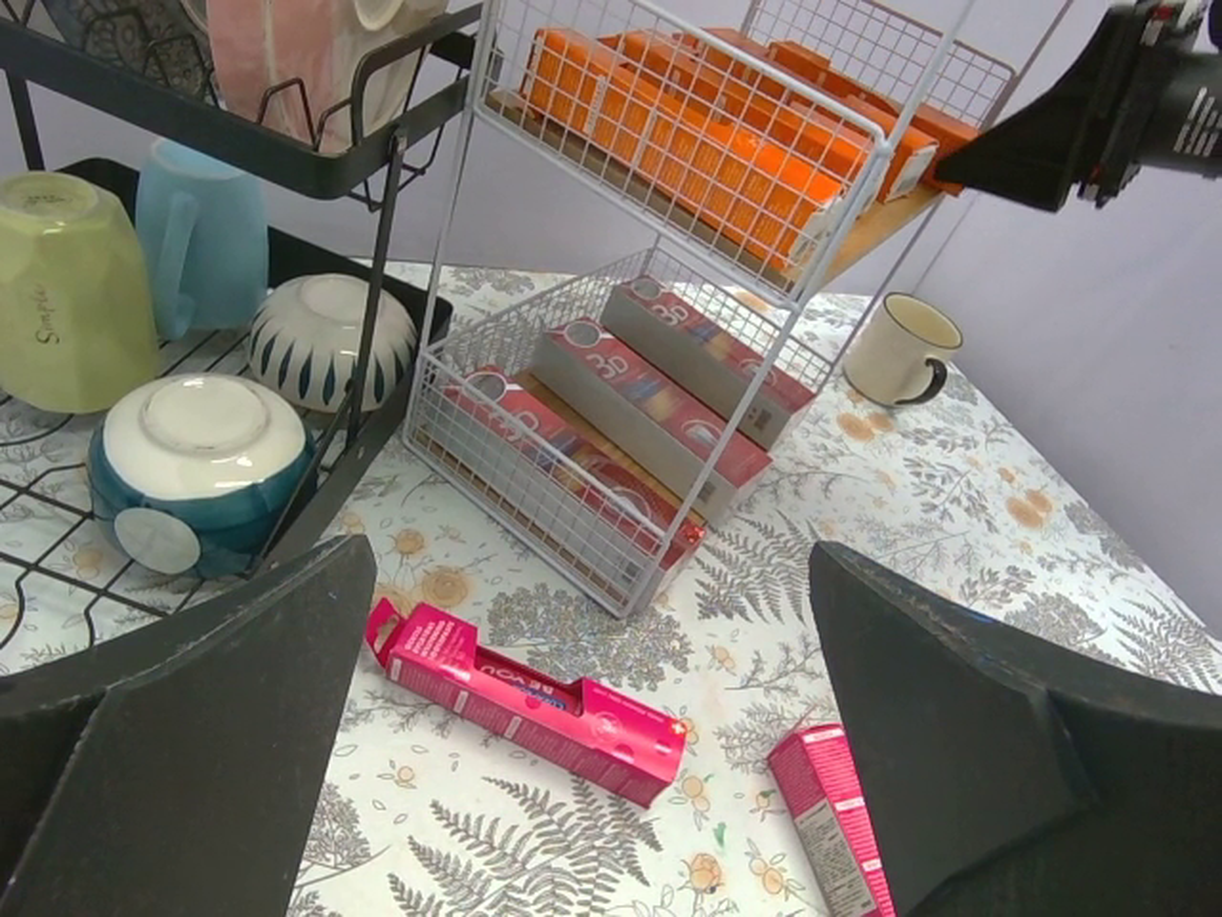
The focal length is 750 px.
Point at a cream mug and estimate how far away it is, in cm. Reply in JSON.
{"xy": [902, 352], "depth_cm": 73.0}
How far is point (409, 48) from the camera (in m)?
0.31
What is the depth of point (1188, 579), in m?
0.72
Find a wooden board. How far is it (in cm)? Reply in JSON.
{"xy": [881, 220], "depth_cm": 39.1}
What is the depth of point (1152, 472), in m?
0.75
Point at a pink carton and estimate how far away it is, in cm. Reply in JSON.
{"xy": [592, 730], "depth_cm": 38.0}
